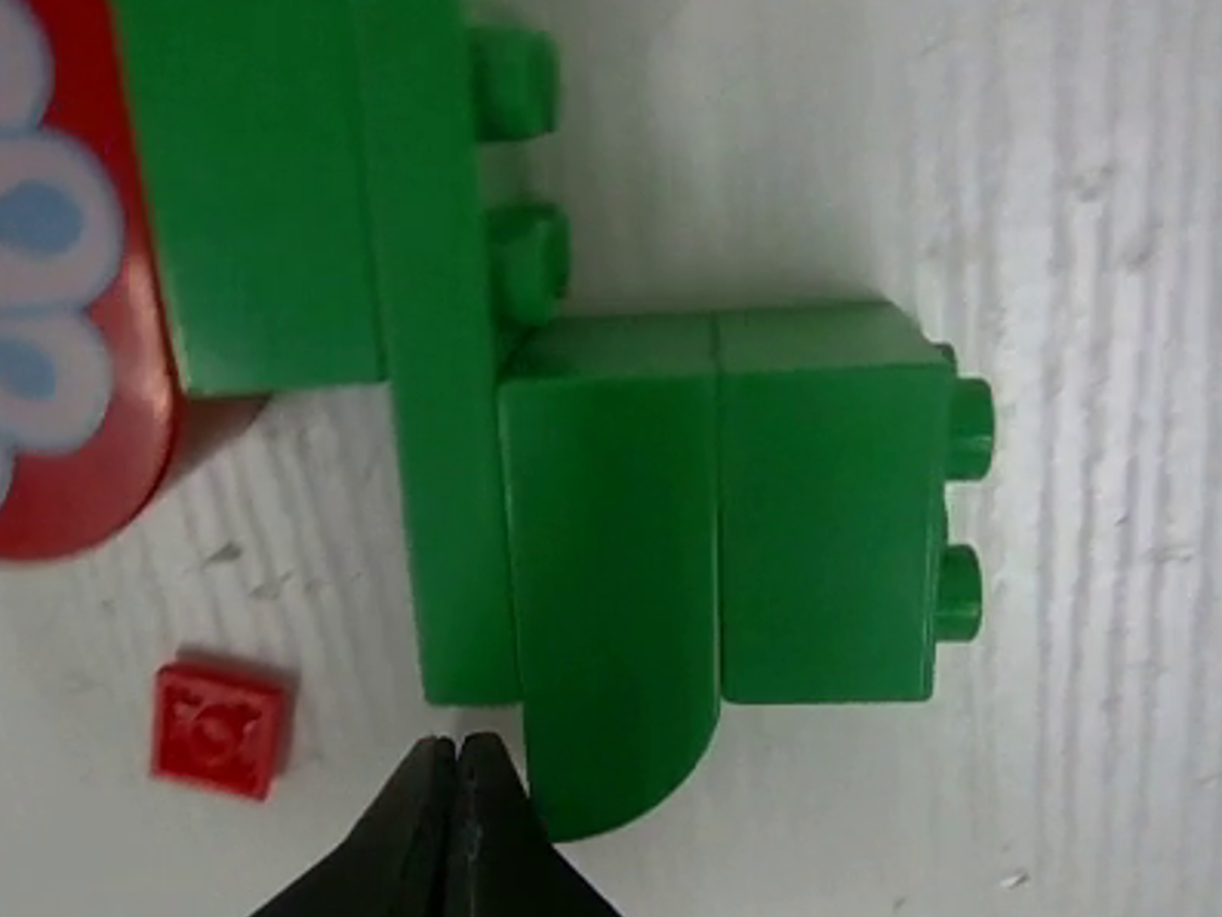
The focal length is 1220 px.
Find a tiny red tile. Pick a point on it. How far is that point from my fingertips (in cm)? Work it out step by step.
Where the fingertips would meet: at (462, 763), depth ≈ 14.9 cm
Tiny red tile: at (223, 724), depth ≈ 15.6 cm
Forward = object depth − fingertip depth = 15.6 − 14.9 = 0.7 cm
Right of the fingertips ≈ -3.1 cm
Down from the fingertips ≈ -0.4 cm
Total distance = √(forward² + right² + down²) = √(0.7² + (-3.1)² + (-0.4)²) = 3.2 cm
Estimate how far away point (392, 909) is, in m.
0.091
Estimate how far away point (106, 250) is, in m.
0.105
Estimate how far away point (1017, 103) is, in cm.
11.9
